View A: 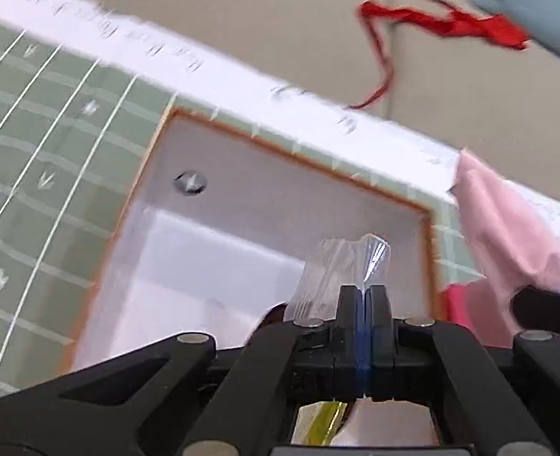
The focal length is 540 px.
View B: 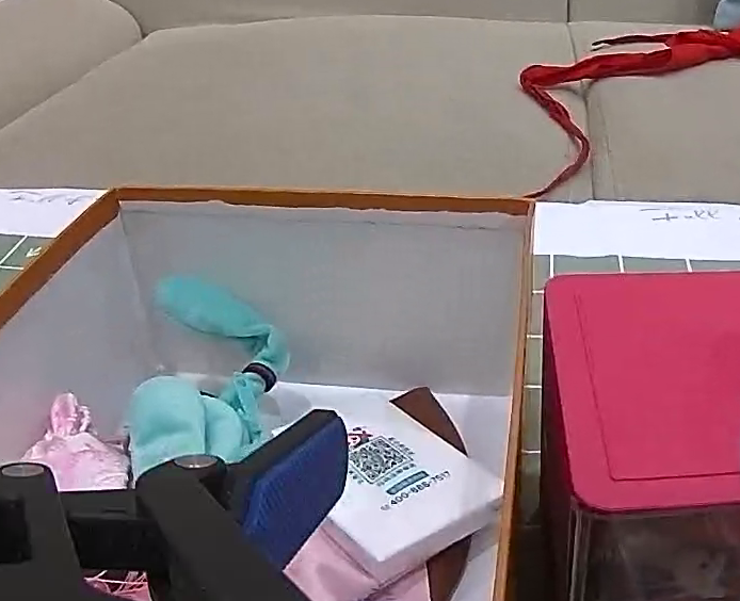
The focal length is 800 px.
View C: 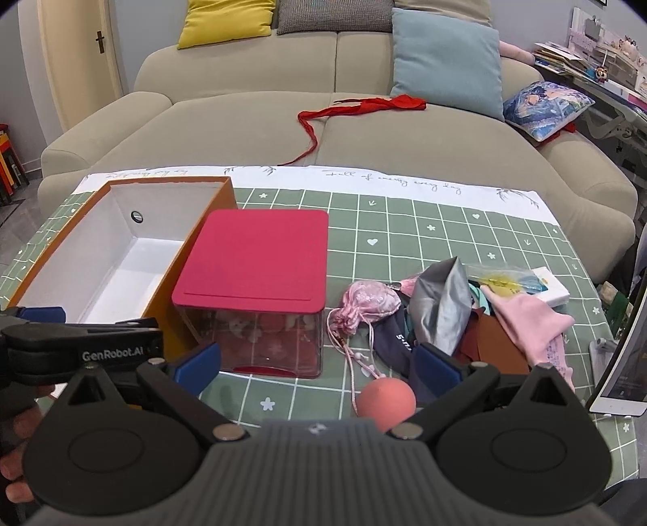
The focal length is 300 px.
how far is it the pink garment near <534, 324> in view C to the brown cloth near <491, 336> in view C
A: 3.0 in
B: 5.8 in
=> A
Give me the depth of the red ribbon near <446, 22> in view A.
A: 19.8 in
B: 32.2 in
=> B
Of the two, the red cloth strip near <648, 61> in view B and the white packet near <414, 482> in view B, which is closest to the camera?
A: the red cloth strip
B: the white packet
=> B
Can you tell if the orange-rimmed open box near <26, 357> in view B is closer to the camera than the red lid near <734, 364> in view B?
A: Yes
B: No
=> B
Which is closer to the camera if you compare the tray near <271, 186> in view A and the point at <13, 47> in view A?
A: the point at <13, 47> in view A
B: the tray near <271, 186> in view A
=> B
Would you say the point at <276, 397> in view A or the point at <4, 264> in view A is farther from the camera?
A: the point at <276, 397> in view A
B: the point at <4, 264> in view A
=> B
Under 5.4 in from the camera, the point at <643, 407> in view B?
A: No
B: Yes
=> A
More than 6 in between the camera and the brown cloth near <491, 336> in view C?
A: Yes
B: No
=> A
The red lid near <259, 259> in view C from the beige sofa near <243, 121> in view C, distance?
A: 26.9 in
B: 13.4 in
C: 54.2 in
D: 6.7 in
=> A
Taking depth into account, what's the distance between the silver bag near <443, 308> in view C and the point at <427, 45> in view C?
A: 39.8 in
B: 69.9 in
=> A
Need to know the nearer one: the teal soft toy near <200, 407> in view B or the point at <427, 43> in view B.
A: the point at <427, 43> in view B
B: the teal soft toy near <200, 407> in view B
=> B
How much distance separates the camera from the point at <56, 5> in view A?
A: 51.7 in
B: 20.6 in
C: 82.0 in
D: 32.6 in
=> B
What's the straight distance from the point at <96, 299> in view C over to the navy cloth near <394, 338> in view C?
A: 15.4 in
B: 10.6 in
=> A
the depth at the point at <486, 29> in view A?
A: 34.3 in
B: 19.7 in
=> A
